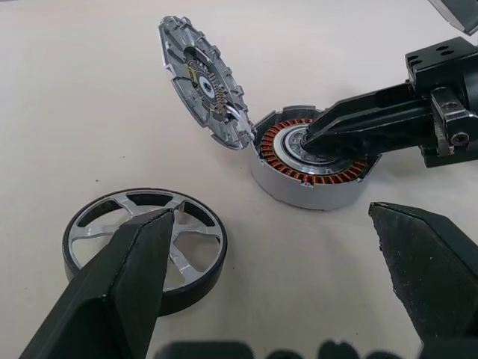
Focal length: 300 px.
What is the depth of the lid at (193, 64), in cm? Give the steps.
True span ~ 8.5 cm
Edge pixels: (165, 17), (244, 147)
Span in pixels = sqrt((244 - 165)**2 + (147 - 17)**2) = 152 px
Depth = focal length * true span / span in pixels = 300 * 8.5 / 152 = 16.8 cm
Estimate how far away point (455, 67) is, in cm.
14.0
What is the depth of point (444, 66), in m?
0.14
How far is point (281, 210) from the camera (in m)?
0.19
